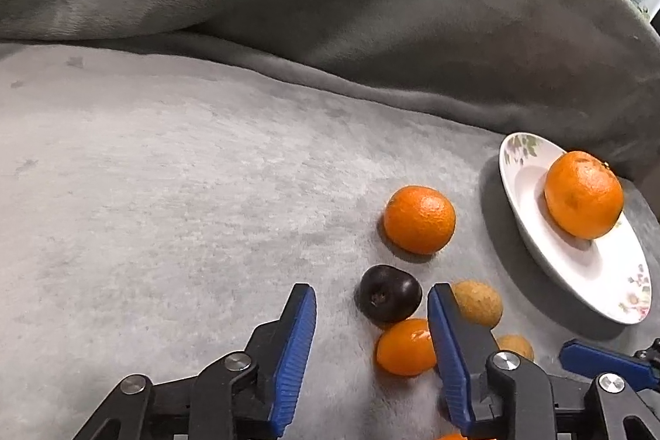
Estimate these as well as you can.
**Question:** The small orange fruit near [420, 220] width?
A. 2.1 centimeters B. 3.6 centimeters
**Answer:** B. 3.6 centimeters

